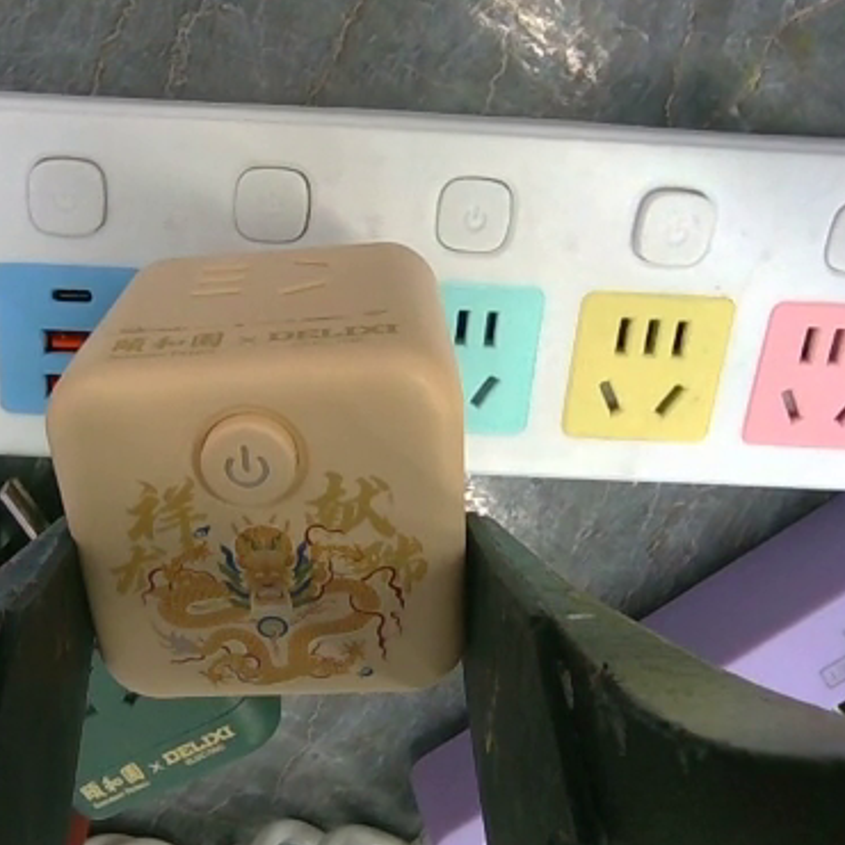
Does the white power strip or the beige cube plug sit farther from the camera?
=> the white power strip
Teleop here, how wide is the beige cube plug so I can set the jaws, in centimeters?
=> 5.5 cm
